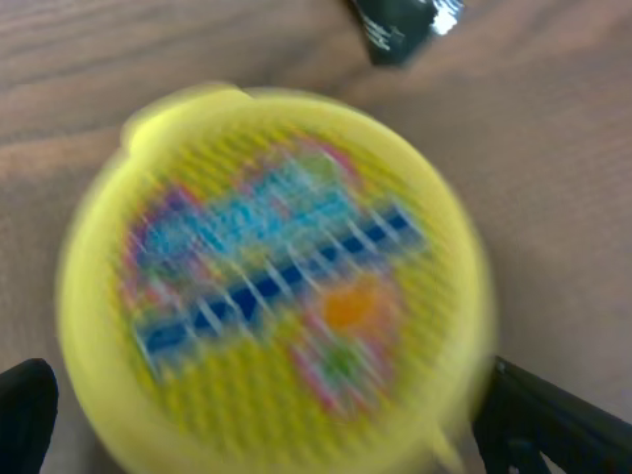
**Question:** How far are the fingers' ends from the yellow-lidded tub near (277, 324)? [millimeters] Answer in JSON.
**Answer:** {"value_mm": 55}

